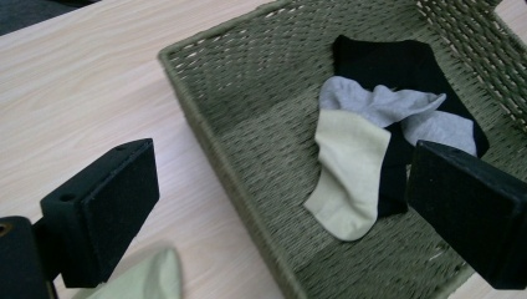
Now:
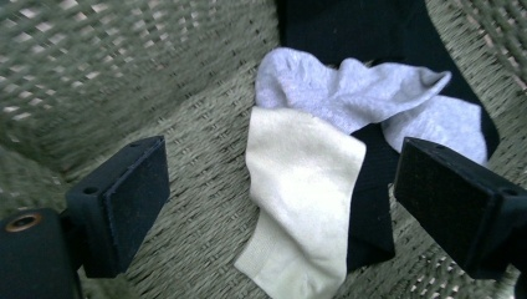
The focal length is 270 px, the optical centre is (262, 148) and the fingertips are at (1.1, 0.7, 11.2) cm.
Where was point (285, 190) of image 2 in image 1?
[340, 158]
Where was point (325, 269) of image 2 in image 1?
[362, 212]
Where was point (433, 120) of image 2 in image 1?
[436, 124]
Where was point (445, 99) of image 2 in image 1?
[446, 114]
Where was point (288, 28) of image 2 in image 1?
[340, 65]
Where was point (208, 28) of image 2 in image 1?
[291, 62]
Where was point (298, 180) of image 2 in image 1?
[348, 153]
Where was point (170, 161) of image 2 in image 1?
[264, 139]
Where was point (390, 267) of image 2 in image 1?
[406, 223]
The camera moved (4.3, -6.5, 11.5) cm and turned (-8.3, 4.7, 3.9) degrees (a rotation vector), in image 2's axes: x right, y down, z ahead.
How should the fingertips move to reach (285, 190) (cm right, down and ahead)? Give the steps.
Same point in image 1: (340, 158)
Lens distortion: small
Without the rotation = (340, 158) rotated by (8.3, -4.7, -3.9) degrees = (316, 114)
Shift in y = 114 - 190 = -76 px
Pixels from centre = 114 - 148 = -34 px
Depth = (focal length * move down - pixels from centre * move ahead) / shift = (270 * (-6.5) - (-34) * 11.5) / (-76) = (-1755 - (-391)) / (-76) = -1364 / (-76) = 17.9 cm
Right of the camera = (x - centre x) * depth / focal length = (285 - 262) * 17.9 / 270 = 1.5 cm
Down from the camera = (y - centre y) * depth / focal length = (190 - 148) * 17.9 / 270 = 2.8 cm
From the fingertips = (right, down, depth) - fingertips = (1.5, 2.8, 17.9) - (1.1, 0.7, 11.2) = (0.4, 2.1, 6.7) cm
Between the fingers? no
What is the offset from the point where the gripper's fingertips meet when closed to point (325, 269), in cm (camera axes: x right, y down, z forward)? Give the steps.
Same point in image 1: (362, 212)
Lens distortion: small
Without the rotation = (362, 212) rotated by (8.3, -4.7, -3.9) degrees = (338, 165)
Shift in y = 165 - 269 = -104 px
Pixels from centre = 165 - 148 = 17 px
Depth = (focal length * move down - pixels from centre * move ahead) / shift = (270 * (-6.5) - 17 * 11.5) / (-104) = (-1755 - 195.5) / (-104) = -1950.5 / (-104) = 18.8 cm
Right of the camera = (x - centre x) * depth / focal length = (325 - 262) * 18.8 / 270 = 4.4 cm
Down from the camera = (y - centre y) * depth / focal length = (269 - 148) * 18.8 / 270 = 8.4 cm
From the fingertips = (right, down, depth) - fingertips = (4.4, 8.4, 18.8) - (1.1, 0.7, 11.2) = (3.3, 7.7, 7.6) cm
Between the fingers? no
